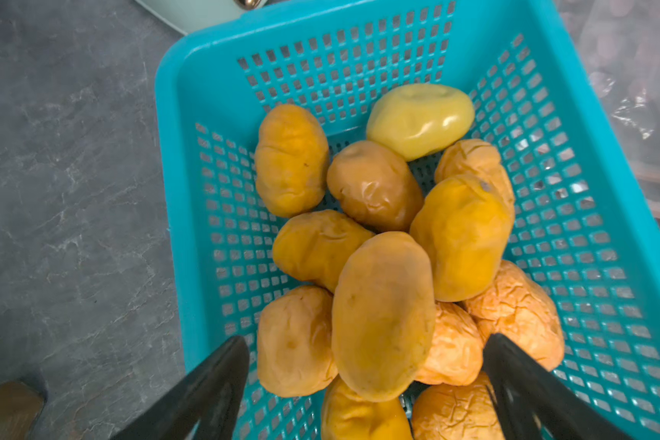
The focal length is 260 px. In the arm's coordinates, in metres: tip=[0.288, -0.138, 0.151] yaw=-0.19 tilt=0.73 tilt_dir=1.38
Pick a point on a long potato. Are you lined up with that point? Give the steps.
Long potato: at (383, 314)
Where the gripper would land, going straight down: (364, 338)
Error right in the image ~ 0.010 m
Error up in the image ~ 0.011 m
Image right, in the arm's axes = (cos(yaw), sin(yaw)) = (cos(-0.19), sin(-0.19)) = (0.982, -0.189)
Image up, in the arm's axes = (-sin(yaw), cos(yaw)) = (0.189, 0.982)
Move = error right * image right + error up * image up = 0.010 * (0.982, -0.189) + 0.011 * (0.189, 0.982) = (0.012, 0.009) m
Goal = tip + move = (0.288, -0.138) + (0.012, 0.009) = (0.300, -0.129) m
Distance to move = sqrt(0.012**2 + 0.009**2) = 0.015 m
Lined up (within 0.02 m)? 0.015 < 0.02, so yes
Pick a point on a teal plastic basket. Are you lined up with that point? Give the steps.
Teal plastic basket: at (170, 187)
Where the gripper would land, going straight down: (364, 338)
Error right in the image ~ -0.117 m
Error up in the image ~ 0.079 m
Image right, in the arm's axes = (cos(yaw), sin(yaw)) = (cos(-0.19), sin(-0.19)) = (0.982, -0.189)
Image up, in the arm's axes = (-sin(yaw), cos(yaw)) = (0.189, 0.982)
Move = error right * image right + error up * image up = -0.117 * (0.982, -0.189) + 0.079 * (0.189, 0.982) = (-0.100, 0.100) m
Goal = tip + move = (0.288, -0.138) + (-0.100, 0.100) = (0.188, -0.038) m
Distance to move = sqrt((-0.100)**2 + 0.100**2) = 0.141 m
Lined up (within 0.02 m)? 0.141 >= 0.02, so no
